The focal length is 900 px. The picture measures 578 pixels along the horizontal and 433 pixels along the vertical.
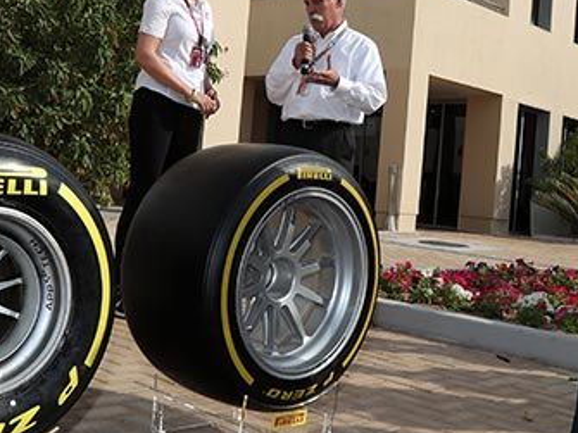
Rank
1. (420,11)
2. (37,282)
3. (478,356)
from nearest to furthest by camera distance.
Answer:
(37,282), (478,356), (420,11)

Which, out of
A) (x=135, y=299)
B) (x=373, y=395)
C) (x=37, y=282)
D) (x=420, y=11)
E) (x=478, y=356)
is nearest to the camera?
(x=37, y=282)

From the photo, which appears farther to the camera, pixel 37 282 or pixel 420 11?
pixel 420 11

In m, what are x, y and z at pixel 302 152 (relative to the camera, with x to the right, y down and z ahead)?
(0.05, -0.23, 3.27)

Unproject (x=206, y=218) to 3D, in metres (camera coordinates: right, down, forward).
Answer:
(-0.28, 0.00, 3.03)

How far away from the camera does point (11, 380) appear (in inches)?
102

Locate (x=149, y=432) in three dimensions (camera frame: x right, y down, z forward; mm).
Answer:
(-542, 836, 3536)

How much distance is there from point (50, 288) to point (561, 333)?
12.7 feet

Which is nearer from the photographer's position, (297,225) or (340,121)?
(297,225)

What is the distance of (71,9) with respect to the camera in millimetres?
9332

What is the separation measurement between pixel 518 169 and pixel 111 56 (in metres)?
12.1

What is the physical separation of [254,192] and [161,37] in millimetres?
1988

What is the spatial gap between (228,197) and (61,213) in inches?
24.3

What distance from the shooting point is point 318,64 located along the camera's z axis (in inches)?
185

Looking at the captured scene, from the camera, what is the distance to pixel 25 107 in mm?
9311

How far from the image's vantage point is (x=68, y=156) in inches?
391

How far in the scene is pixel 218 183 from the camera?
3.10 m

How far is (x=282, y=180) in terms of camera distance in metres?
3.12

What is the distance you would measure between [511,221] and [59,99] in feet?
41.1

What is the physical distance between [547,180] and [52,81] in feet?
35.3

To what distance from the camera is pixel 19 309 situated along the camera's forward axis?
278cm

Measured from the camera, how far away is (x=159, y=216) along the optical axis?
10.4ft

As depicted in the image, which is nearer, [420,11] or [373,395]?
[373,395]
